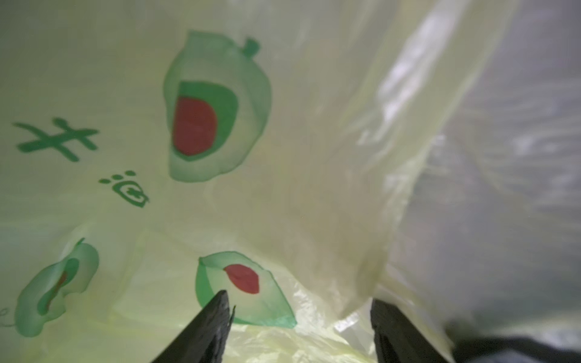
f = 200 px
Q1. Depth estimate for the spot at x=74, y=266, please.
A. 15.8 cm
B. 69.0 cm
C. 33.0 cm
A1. A

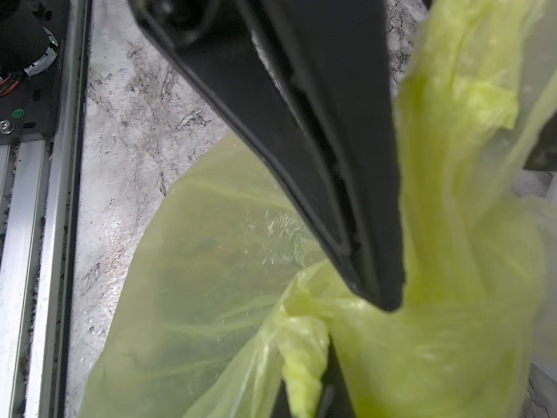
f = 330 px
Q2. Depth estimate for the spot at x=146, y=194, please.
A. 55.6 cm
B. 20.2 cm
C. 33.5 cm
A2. C

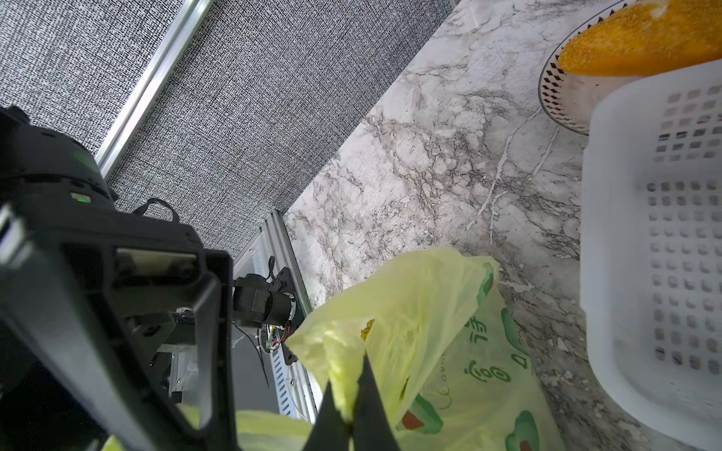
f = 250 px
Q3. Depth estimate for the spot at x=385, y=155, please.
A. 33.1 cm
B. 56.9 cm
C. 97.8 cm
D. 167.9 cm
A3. B

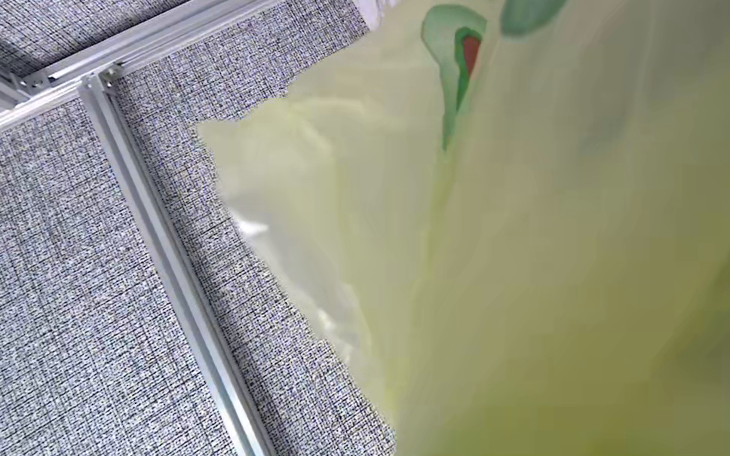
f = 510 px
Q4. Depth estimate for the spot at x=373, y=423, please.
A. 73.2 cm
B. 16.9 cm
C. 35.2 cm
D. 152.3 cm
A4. A

